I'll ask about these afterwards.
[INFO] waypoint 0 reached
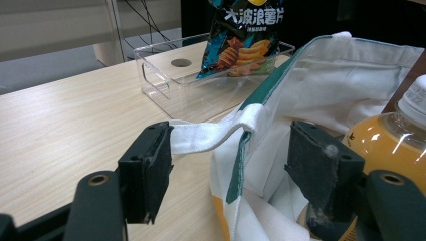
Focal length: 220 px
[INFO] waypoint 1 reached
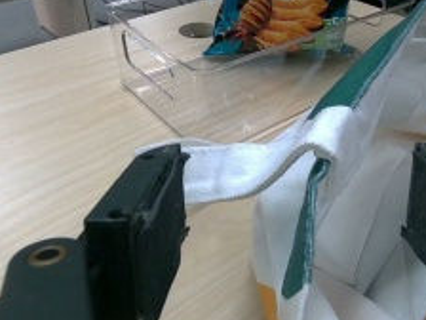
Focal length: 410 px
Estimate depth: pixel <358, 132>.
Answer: roughly 14.6 centimetres
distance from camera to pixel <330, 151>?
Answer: roughly 12.4 centimetres
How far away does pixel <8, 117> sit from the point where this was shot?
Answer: roughly 37.6 centimetres
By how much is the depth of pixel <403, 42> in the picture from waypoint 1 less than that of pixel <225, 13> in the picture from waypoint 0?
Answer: 17.6 centimetres
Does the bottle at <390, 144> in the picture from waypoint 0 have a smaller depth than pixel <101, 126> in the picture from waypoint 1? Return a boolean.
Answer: true
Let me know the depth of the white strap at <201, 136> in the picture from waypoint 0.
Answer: roughly 15.5 centimetres
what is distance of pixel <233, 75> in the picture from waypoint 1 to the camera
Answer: roughly 29.0 centimetres
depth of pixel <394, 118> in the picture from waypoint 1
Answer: roughly 26.1 centimetres
